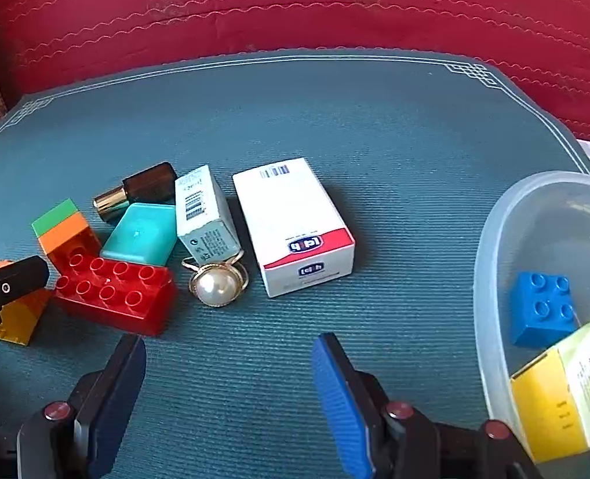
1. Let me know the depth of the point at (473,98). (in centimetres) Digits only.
34.5
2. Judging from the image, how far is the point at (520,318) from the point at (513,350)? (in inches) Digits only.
0.6
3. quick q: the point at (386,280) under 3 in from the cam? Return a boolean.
False
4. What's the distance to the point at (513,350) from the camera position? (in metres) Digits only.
0.145
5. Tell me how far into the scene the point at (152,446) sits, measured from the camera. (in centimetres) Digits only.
12.2
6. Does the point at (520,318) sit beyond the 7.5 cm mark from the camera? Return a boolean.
True
